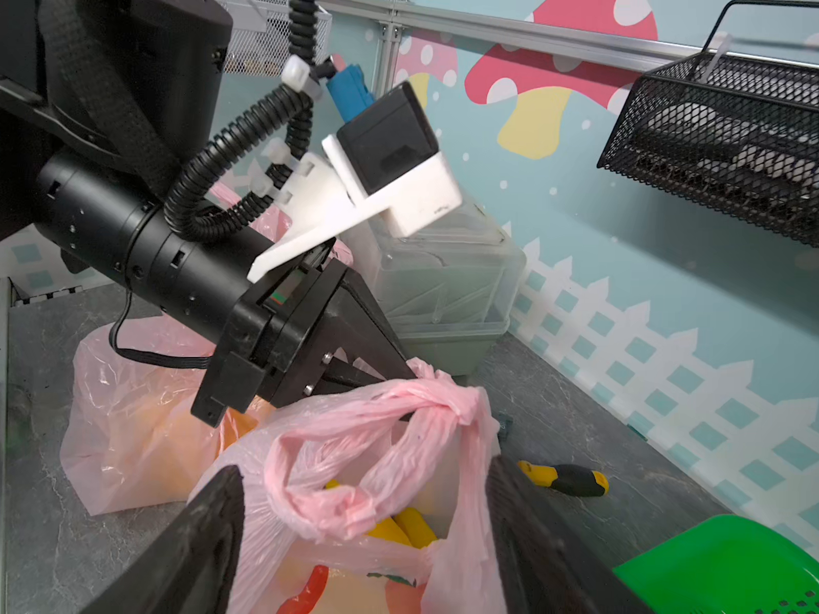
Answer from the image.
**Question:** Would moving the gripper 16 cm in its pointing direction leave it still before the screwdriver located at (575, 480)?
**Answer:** Yes.

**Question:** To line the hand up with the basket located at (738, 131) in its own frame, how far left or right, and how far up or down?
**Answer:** Right 31.7 cm, then up 7.6 cm.

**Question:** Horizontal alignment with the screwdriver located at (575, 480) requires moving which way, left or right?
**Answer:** Right.

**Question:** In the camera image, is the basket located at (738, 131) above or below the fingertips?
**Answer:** Above.

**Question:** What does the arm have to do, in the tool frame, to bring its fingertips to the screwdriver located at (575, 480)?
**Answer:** Right 26.1 cm, then down 28.8 cm, then forward 22.4 cm.

